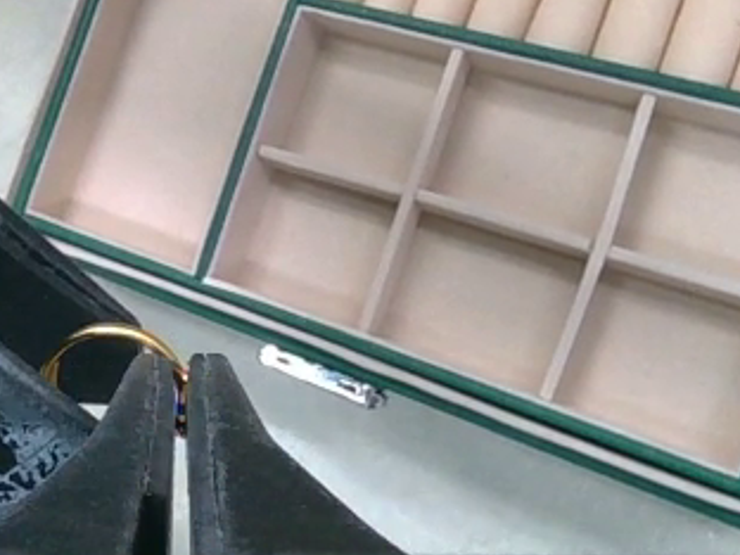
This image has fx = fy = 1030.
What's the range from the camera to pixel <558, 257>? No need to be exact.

11 inches

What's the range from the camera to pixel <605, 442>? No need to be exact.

10 inches

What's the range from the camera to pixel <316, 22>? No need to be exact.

12 inches

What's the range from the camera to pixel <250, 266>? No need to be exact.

12 inches

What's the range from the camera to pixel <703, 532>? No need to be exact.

12 inches

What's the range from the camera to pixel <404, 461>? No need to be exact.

13 inches

